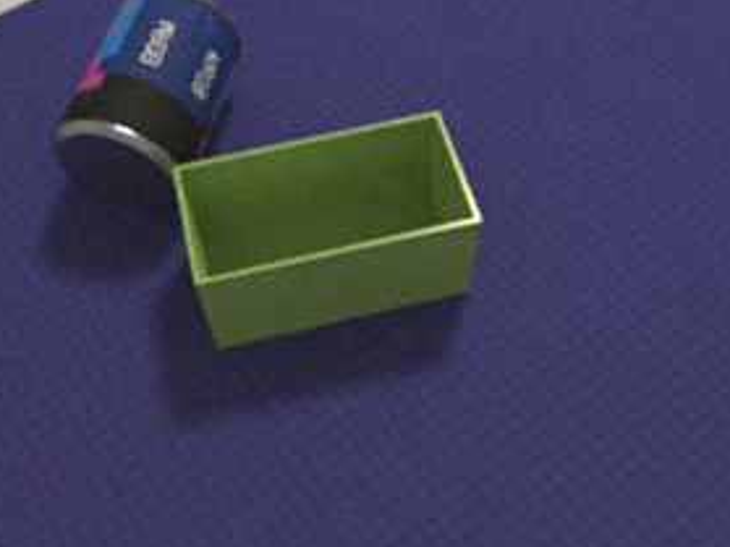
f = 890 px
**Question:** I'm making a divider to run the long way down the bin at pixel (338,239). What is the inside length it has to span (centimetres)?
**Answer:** 13.2

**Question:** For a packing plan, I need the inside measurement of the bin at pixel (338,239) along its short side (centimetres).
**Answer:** 6.5

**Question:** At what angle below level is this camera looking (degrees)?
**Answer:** 59

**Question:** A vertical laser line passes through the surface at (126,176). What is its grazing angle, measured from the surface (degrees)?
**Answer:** 0

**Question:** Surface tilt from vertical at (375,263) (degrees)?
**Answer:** 0

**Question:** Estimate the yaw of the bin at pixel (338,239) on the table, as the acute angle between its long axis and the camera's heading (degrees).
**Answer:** 77

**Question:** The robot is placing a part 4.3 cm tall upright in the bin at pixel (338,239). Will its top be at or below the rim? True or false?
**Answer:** true

